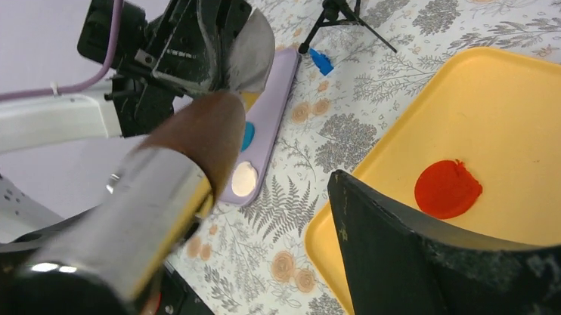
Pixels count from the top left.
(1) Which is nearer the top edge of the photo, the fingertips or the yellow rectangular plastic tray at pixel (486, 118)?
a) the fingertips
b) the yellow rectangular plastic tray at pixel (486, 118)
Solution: b
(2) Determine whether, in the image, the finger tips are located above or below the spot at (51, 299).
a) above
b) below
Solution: a
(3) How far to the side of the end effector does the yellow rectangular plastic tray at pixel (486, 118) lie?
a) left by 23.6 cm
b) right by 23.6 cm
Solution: b
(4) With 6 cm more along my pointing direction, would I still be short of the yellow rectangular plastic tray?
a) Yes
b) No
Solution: a
